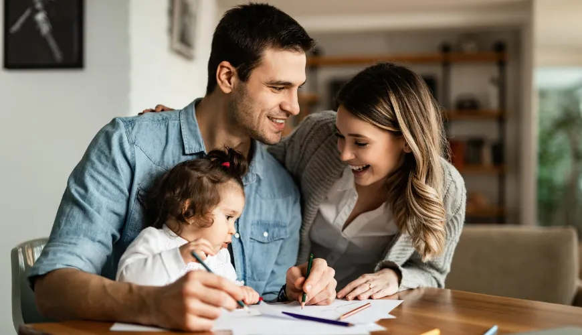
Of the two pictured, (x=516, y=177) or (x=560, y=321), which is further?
(x=516, y=177)

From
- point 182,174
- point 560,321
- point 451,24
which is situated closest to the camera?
point 560,321

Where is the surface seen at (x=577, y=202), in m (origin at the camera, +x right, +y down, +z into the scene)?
(4.06, 0.50, 8.07)

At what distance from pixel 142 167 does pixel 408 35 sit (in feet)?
19.9

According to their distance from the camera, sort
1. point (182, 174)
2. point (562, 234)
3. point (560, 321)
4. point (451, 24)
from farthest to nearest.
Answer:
point (451, 24)
point (562, 234)
point (182, 174)
point (560, 321)

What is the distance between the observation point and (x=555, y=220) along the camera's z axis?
822 centimetres

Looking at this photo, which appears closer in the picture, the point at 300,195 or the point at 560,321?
the point at 560,321

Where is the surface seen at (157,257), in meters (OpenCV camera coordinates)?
(-0.27, 0.19, 1.17)

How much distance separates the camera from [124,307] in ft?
3.44

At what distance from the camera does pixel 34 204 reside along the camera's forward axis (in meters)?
2.95

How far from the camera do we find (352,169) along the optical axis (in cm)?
174

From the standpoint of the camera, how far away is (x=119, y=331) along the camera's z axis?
3.31 feet

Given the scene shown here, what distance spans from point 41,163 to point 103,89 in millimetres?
504

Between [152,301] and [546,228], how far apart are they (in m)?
2.24

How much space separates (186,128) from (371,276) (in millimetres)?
652

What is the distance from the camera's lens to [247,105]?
167 centimetres

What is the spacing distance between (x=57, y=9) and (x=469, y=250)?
7.67 feet

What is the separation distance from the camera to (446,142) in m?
1.82

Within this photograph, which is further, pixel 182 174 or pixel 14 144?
pixel 14 144

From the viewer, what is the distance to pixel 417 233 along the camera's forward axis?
160 centimetres

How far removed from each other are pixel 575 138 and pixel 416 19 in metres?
3.38

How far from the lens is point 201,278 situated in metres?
0.99

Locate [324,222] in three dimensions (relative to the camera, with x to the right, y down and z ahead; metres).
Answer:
(0.11, 0.18, 1.85)
